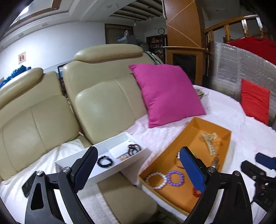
Which one's nearer, the white divided box seen at (x=122, y=165) or the beige leather sofa seen at (x=96, y=103)?
The white divided box
Depth of the spot at pixel (x=115, y=146) from the viewer (metres)? Round it.
0.43 m
The beige leather sofa seen at (x=96, y=103) to the white divided box seen at (x=122, y=165), how far (metres)? Round it.
0.31 m
From the camera, how far is the spot at pixel (x=149, y=206) (metres)? Round it.
0.25 m
